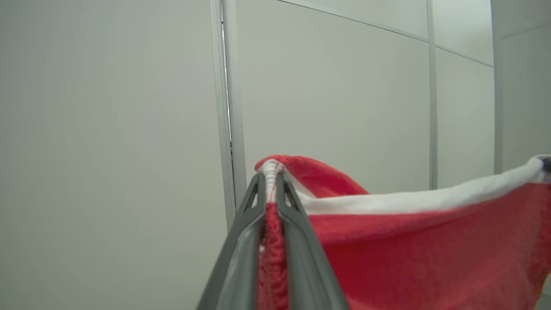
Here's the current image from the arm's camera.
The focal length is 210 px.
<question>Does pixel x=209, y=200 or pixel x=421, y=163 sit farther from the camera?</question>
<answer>pixel x=421, y=163</answer>
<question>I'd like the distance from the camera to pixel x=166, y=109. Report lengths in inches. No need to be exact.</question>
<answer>21 inches</answer>
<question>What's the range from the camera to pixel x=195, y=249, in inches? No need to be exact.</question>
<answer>23 inches</answer>
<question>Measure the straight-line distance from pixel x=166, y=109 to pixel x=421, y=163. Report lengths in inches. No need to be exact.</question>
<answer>45 inches</answer>
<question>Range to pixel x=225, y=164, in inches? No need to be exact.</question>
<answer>25 inches</answer>
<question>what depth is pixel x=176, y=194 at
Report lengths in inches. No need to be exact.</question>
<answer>22 inches</answer>
